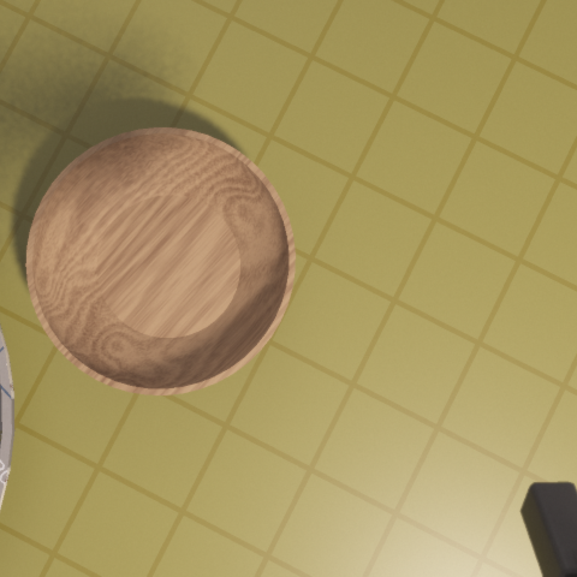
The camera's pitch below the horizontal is 85°.
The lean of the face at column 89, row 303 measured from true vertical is 51°.
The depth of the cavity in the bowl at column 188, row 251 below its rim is 2.4 cm.
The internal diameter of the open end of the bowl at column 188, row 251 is 10.1 cm.
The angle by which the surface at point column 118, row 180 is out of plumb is 47°.
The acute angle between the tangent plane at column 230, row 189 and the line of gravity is 46°.
